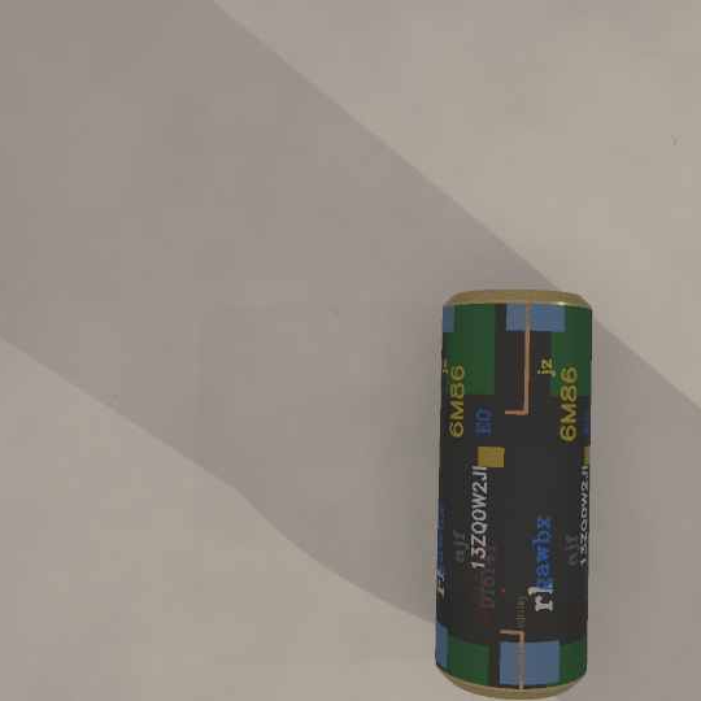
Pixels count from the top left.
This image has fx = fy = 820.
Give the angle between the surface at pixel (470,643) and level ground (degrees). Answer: 33 degrees
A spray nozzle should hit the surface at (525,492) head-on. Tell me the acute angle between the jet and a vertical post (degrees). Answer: 5 degrees
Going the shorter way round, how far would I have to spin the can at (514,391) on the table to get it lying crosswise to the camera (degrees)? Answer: 89 degrees
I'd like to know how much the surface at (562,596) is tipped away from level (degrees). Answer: 36 degrees
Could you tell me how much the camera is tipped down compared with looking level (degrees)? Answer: 82 degrees
